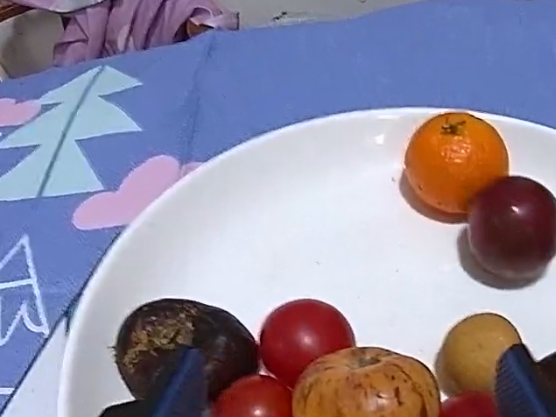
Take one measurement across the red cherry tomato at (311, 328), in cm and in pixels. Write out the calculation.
Actual span ~ 2.9 cm
Edge pixels: (262, 361), (338, 311)
Span in pixels = sqrt((338 - 262)**2 + (361 - 311)**2) = 91 px
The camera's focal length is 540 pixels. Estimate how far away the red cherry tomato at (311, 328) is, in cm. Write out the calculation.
Distance = focal length * actual span / span in pixels = 540 * 2.9 / 91 = 17.2 cm
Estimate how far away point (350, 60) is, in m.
0.357
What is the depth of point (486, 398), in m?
0.145
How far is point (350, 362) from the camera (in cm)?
13.8
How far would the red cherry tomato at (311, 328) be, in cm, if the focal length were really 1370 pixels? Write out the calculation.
Distance = focal length * actual span / span in pixels = 1370 * 2.9 / 91 = 43.7 cm
